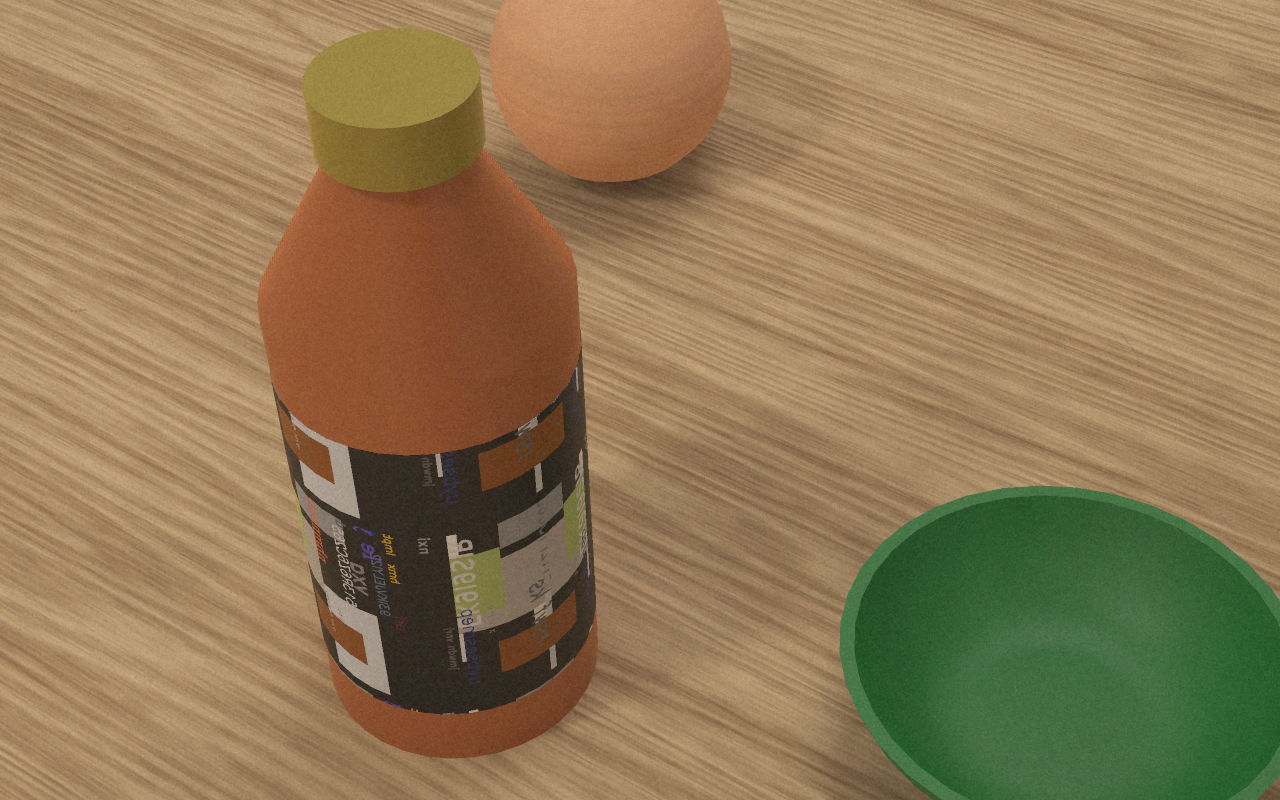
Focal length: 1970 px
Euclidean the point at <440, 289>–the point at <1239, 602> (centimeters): 18.5
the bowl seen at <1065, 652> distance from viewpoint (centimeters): 42.5
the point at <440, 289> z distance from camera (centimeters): 33.8
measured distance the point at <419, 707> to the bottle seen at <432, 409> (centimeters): 8.4
